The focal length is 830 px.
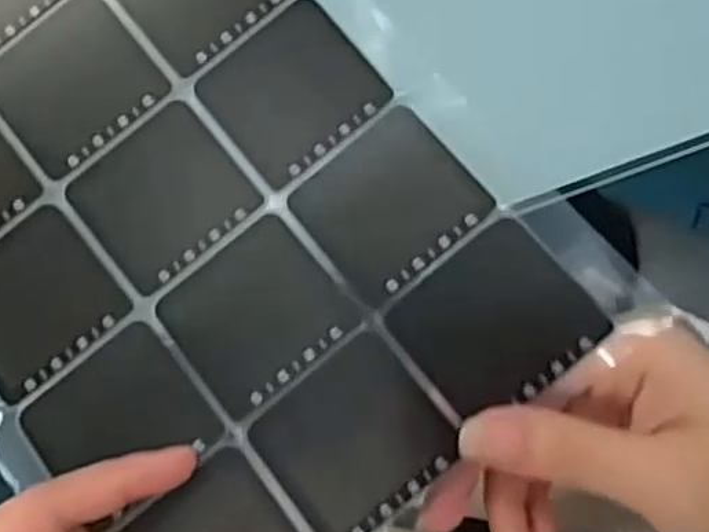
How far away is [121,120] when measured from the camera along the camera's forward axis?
0.938ft

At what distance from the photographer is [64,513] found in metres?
0.25

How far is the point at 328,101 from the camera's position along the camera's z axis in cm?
29.0

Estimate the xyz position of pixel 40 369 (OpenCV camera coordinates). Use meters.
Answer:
(-0.110, 0.036, 0.283)

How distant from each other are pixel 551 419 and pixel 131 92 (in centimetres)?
17.8

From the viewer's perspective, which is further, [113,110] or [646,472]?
[113,110]

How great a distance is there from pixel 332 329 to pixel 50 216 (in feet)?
0.35

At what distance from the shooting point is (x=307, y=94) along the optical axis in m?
0.29

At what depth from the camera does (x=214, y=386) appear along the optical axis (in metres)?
0.28

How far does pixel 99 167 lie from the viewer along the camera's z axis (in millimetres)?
287

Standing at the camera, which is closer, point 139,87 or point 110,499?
point 110,499

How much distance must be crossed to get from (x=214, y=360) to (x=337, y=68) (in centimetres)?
11.2

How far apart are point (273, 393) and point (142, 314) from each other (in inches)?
2.09

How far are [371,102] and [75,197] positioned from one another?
0.364ft

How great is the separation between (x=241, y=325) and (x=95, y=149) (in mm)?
82

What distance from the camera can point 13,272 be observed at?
28.5 cm

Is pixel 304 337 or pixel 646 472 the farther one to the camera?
pixel 304 337

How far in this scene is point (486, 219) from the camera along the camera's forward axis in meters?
0.28

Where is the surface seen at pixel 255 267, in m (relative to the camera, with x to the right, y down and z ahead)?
(-0.035, 0.000, 0.287)

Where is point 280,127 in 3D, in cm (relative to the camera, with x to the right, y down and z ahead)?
(-2.7, -5.0, 29.0)

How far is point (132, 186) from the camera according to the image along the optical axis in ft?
0.94
